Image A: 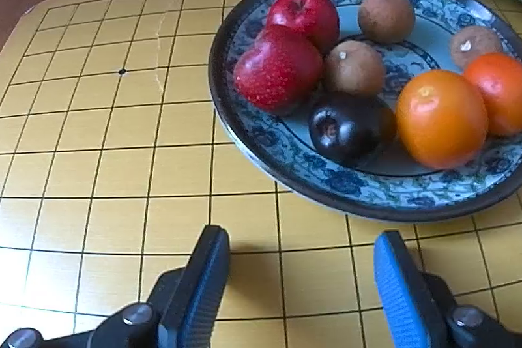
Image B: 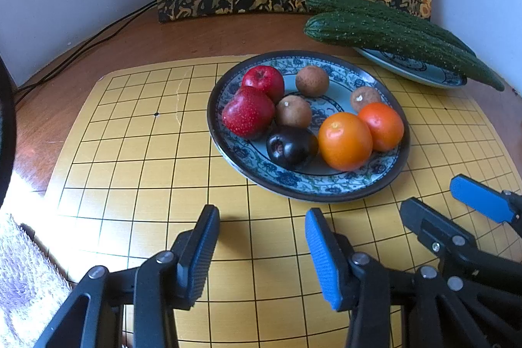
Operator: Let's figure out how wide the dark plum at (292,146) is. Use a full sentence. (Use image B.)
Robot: In reality, the dark plum at (292,146) is 3 cm wide.
